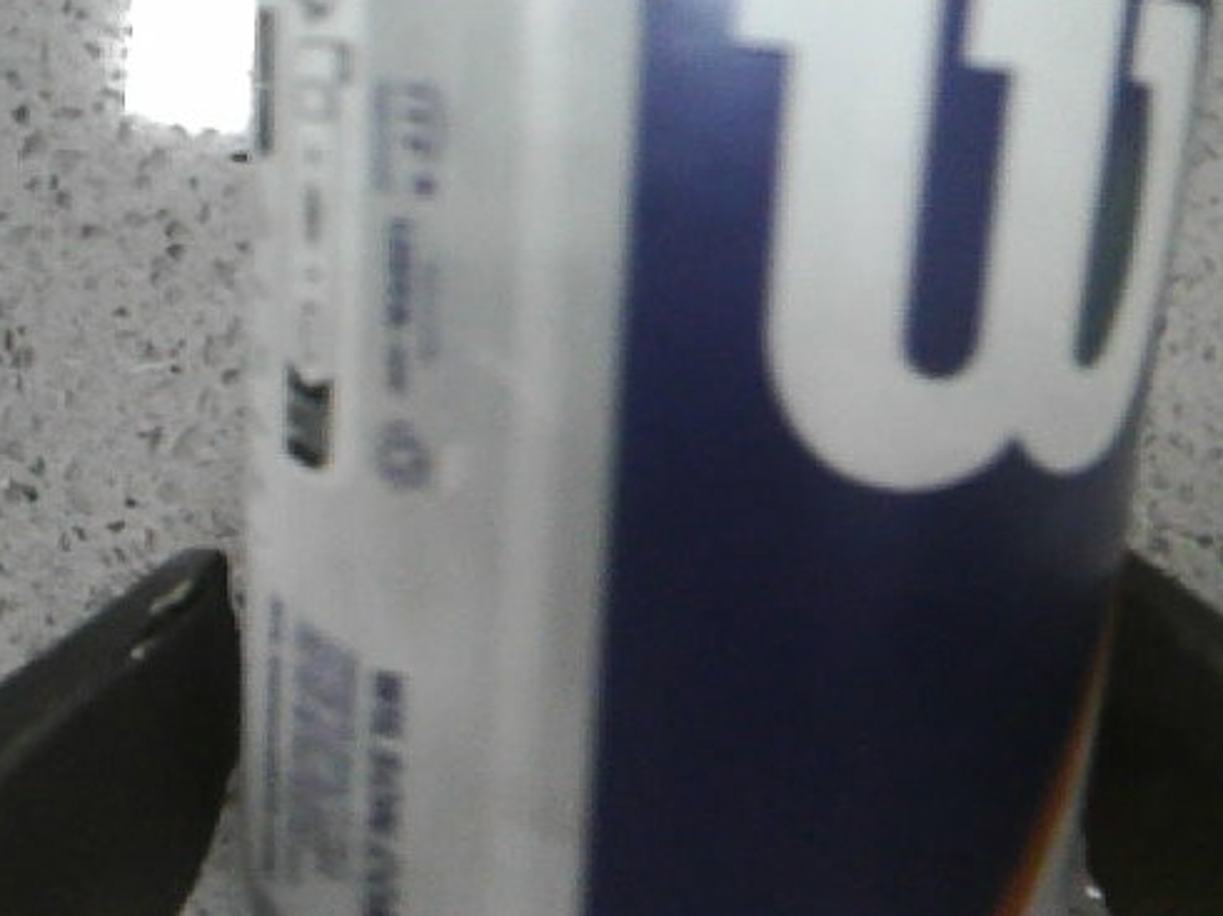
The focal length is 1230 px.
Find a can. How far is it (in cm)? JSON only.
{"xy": [705, 358], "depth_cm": 6.8}
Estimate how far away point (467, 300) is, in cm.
7.0
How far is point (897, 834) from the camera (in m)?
0.08
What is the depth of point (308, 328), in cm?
7.5
